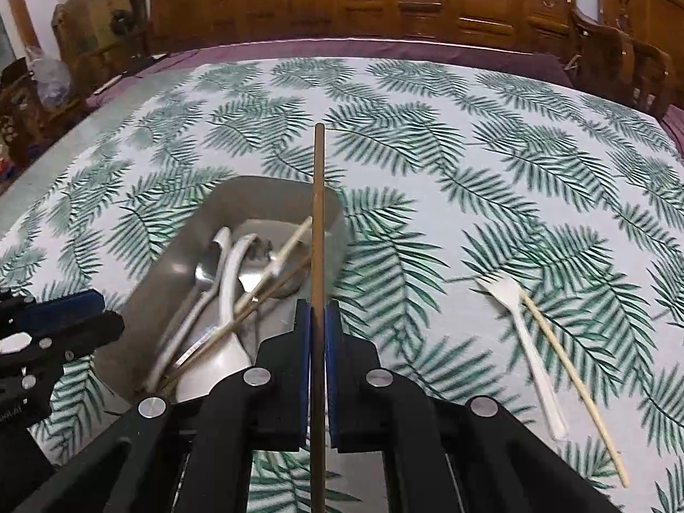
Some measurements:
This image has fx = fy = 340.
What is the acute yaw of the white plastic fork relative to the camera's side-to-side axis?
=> about 73 deg
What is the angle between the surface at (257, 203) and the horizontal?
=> about 87 deg
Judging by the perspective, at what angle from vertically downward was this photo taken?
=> about 39 deg
